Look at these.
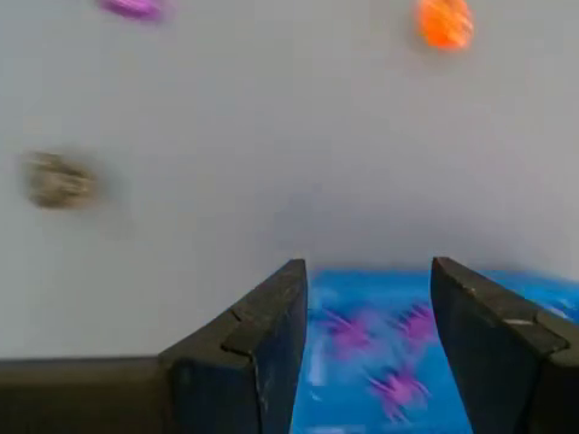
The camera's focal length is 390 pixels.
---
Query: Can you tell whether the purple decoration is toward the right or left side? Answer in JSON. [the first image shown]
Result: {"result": "right"}
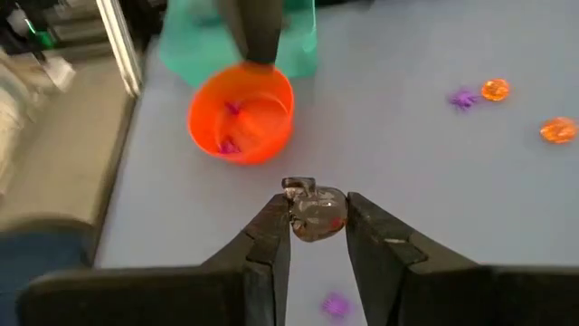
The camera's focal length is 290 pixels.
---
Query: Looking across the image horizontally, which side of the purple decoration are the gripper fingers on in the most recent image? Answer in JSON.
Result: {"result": "left"}
